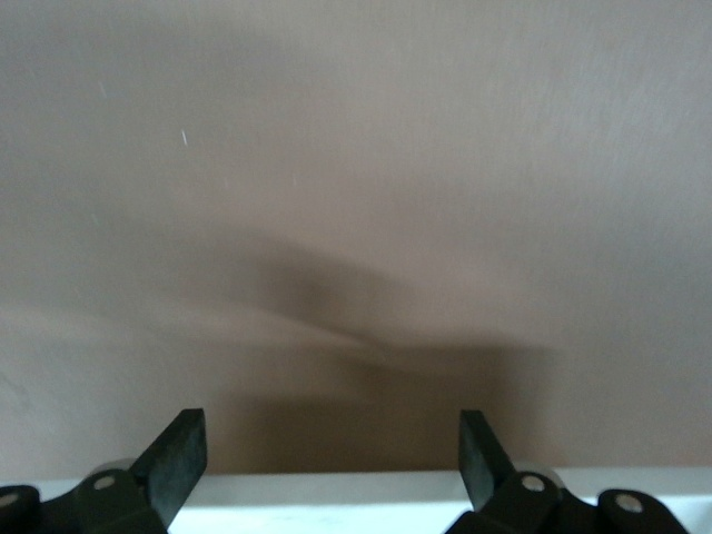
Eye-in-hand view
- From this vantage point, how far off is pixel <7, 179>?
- about 186 mm
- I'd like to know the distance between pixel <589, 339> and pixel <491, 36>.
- about 151 mm
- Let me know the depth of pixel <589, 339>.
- about 218 mm
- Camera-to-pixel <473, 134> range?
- about 176 mm
